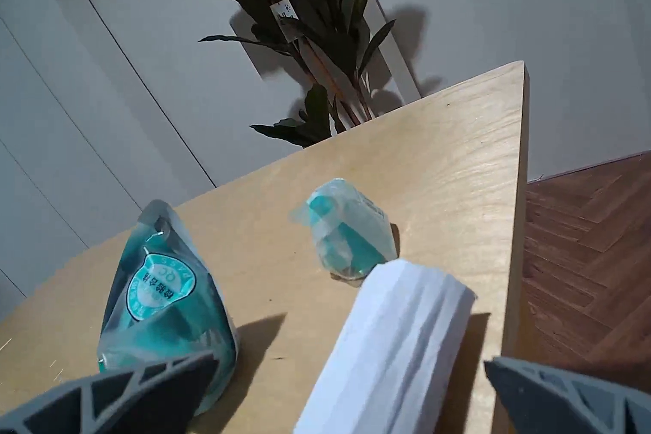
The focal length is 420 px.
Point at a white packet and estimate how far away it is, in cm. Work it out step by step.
Pixel: (379, 405)
Opposite edges: (323, 367), (437, 421)
Size in pixels = √((437 - 323)² + (421 - 367)²) = 126 px
Physical size ≈ 4.1 cm
Depth = focal length · physical size / size in pixels = 420 · 4.1 / 126 = 13.7 cm
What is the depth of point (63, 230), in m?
1.984
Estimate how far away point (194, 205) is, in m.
0.707
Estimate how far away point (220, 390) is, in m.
0.215
